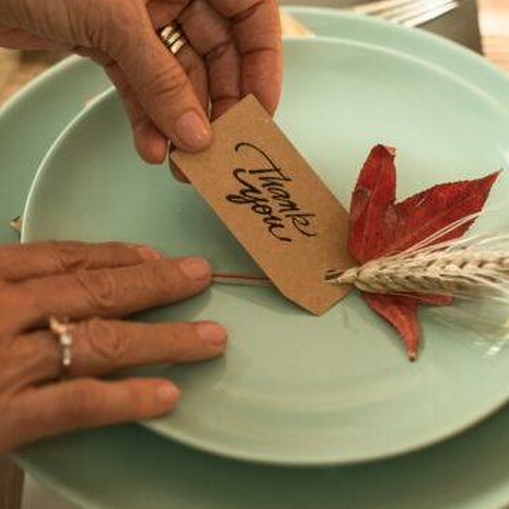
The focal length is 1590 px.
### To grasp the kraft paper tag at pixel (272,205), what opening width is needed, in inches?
1.5

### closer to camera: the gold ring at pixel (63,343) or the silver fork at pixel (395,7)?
gold ring

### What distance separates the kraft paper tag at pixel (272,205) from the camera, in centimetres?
59.7

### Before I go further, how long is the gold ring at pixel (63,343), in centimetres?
2.1

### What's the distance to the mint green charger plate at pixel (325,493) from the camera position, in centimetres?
55.3

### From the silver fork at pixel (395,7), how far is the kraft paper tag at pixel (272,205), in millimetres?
192

